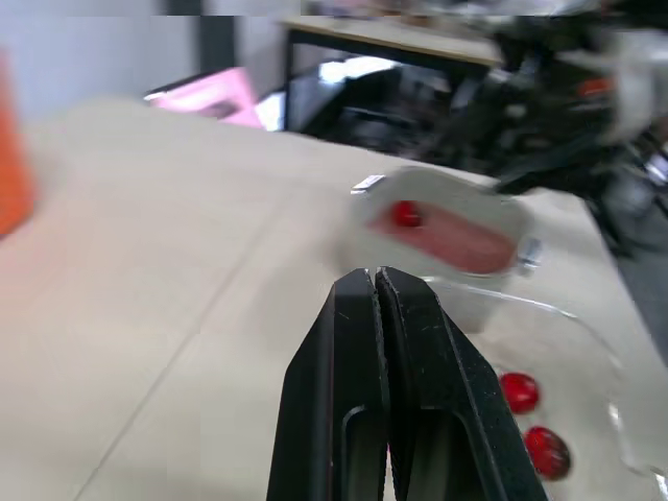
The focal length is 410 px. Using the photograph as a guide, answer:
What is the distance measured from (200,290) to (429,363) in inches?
13.34

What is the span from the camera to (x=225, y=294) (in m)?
0.370

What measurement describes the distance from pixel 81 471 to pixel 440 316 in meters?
0.268

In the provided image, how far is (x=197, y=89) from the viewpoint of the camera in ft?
3.122

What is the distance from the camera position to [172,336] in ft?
1.071

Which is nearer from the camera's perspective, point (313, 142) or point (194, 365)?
point (194, 365)

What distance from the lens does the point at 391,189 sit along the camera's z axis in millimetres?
406

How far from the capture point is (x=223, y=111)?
101.7 centimetres

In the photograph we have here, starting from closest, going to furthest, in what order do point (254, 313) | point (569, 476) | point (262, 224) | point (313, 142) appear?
point (569, 476), point (254, 313), point (262, 224), point (313, 142)

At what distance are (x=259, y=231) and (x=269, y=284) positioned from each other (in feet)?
0.286

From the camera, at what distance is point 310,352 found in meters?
0.068

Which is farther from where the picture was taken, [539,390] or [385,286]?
[539,390]

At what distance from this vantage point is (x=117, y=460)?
24.7 centimetres

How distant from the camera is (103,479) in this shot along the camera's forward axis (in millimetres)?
238

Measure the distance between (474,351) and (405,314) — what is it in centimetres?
1.3

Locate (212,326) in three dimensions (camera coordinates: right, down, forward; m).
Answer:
(-0.104, 0.063, 0.340)

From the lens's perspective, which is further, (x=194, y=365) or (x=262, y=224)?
(x=262, y=224)

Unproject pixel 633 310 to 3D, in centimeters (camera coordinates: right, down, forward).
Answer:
(31.1, 6.4, 42.8)

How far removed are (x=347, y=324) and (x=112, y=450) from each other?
256 mm

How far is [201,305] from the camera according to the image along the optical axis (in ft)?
1.172

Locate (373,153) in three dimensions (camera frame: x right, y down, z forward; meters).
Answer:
(0.059, -0.159, 0.680)

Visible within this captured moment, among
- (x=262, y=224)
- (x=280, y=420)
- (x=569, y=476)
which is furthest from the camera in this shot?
(x=262, y=224)

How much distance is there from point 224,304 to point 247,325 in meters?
0.032
